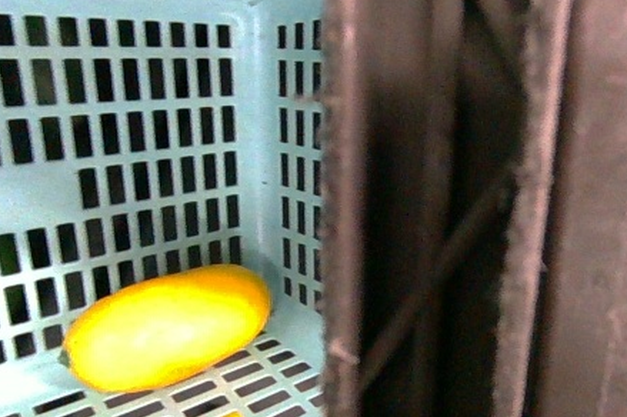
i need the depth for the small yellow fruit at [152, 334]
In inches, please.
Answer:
The z-distance from the camera to the small yellow fruit at [152, 334] is 11.2 inches.
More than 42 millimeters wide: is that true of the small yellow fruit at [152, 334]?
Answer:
yes
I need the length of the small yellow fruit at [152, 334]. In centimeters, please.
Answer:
The length of the small yellow fruit at [152, 334] is about 10.6 centimeters.
